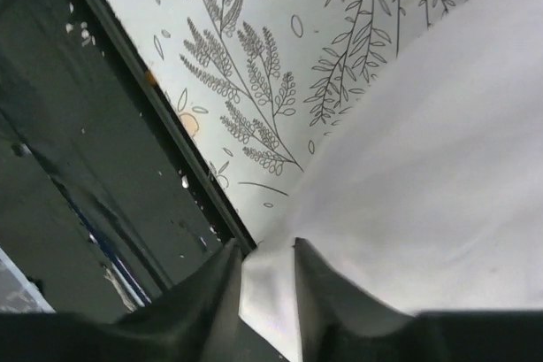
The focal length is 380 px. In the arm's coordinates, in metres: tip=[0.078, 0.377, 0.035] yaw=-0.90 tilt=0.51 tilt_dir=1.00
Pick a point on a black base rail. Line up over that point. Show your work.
Black base rail: pixel (23, 114)
Spot straight below the gripper: (278, 214)
Error right in the picture ≈ -0.119 m
Error up in the picture ≈ 0.043 m
Picture right, in the arm's axes = (cos(yaw), sin(yaw)) = (cos(-0.90), sin(-0.90)) = (0.622, -0.783)
Picture up, in the arm's axes = (-sin(yaw), cos(yaw)) = (0.783, 0.622)
Move = error right · picture right + error up · picture up = -0.119 · (0.622, -0.783) + 0.043 · (0.783, 0.622) = (-0.040, 0.120) m
New position = tip + move = (0.078, 0.377) + (-0.040, 0.120) = (0.038, 0.497) m
Length of the move = √((-0.040)² + 0.120²) = 0.126 m
Lined up already (within 0.02 m)? 0.126 ≥ 0.02, so no
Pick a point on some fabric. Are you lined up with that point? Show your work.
Fabric: pixel (465, 158)
Spot straight below the gripper: (278, 214)
Error right in the picture ≈ 0.074 m
Error up in the picture ≈ 0.031 m
Picture right, in the arm's axes = (cos(yaw), sin(yaw)) = (cos(-0.90), sin(-0.90)) = (0.622, -0.783)
Picture up, in the arm's axes = (-sin(yaw), cos(yaw)) = (0.783, 0.622)
Move = error right · picture right + error up · picture up = 0.074 · (0.622, -0.783) + 0.031 · (0.783, 0.622) = (0.070, -0.039) m
New position = tip + move = (0.078, 0.377) + (0.070, -0.039) = (0.148, 0.338) m
Length of the move = √(0.070² + (-0.039)²) = 0.080 m
Lined up (within 0.02 m)? 0.080 ≥ 0.02, so no
